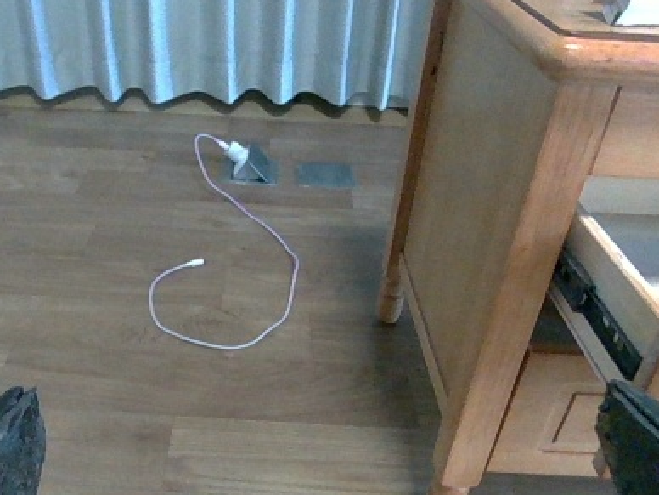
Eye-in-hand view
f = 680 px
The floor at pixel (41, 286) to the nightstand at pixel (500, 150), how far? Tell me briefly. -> Just about 2.6 ft.
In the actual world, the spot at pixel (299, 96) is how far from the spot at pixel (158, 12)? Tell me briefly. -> About 1.5 ft, straight-line.
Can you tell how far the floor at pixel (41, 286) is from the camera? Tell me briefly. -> Its depth is about 3.4 ft.
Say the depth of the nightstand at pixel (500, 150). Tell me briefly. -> Around 1.8 ft.
